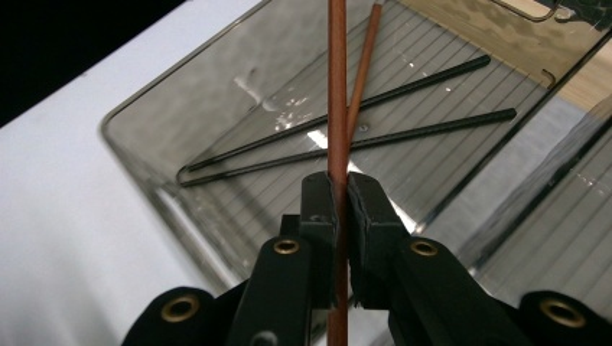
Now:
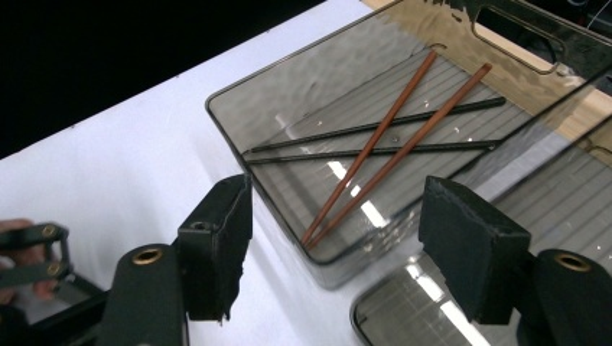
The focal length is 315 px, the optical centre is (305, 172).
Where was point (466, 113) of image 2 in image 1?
[446, 81]
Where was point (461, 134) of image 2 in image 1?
[442, 111]
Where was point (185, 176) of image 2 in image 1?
[112, 210]
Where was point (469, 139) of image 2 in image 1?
[453, 116]
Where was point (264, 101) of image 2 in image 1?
[190, 105]
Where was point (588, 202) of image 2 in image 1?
[600, 180]
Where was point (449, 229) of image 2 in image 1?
on the gripper
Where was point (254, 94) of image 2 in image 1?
[173, 100]
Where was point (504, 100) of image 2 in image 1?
[489, 58]
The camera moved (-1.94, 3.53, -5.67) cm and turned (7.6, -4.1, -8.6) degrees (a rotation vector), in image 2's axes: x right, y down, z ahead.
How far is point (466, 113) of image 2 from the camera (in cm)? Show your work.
In image 1: (446, 81)
Lens distortion: small
Corrected for the turn = (446, 81) rotated by (-7.6, 4.1, 8.6) degrees = (479, 146)
Shift in y = 146 - 113 = 33 px
Pixels from centre = 146 - 172 = -26 px
Depth = (focal length * move down - pixels from centre * move ahead) / shift = (315 * 3.53 - (-26) * (-5.67)) / 33 = (1111.95 - 147.42) / 33 = 964.53 / 33 = 29.2 cm
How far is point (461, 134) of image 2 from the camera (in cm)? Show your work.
In image 1: (442, 111)
Lens distortion: small
Corrected for the turn = (442, 111) rotated by (-7.6, 4.1, 8.6) degrees = (472, 175)
Shift in y = 175 - 134 = 41 px
Pixels from centre = 175 - 172 = 3 px
Depth = (focal length * move down - pixels from centre * move ahead) / shift = (315 * 3.53 - 3 * (-5.67)) / 41 = (1111.95 - (-17.01)) / 41 = 1128.96 / 41 = 27.5 cm
